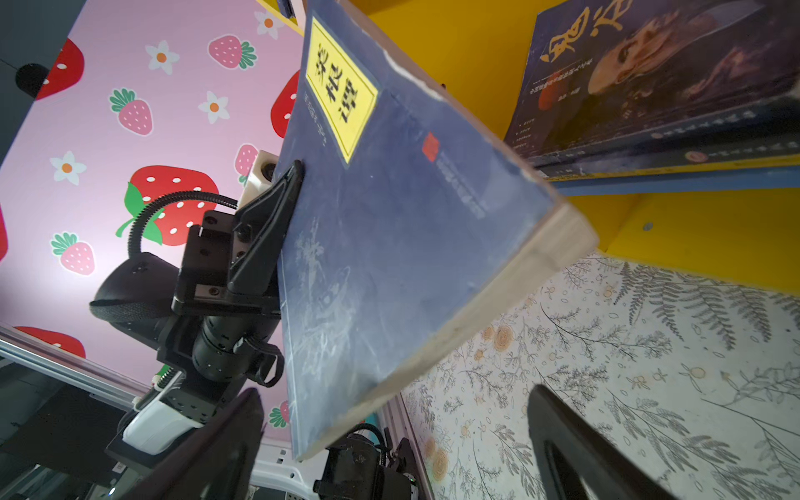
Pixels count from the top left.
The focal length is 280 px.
After a horizontal flip of the image, would the navy book at 431,228 sit on the left side of the dark portrait book at 640,71? Return JSON.
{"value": "no"}
For which would a laser rangefinder at the camera measure a shorter light flight time: the dark portrait book at 640,71 or the navy book at 431,228? Return JSON.
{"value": "the navy book"}
If a robot used the navy book at 431,228's position as its estimate of where the dark portrait book at 640,71 is, which way would that estimate be off in the image, left or right? Return JSON.
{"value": "left"}
Suppose we store range-from-camera for the navy book at 431,228 and the dark portrait book at 640,71. Which gets the minimum of the two ranges, the dark portrait book at 640,71 or the navy book at 431,228? Return JSON.
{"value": "the navy book"}
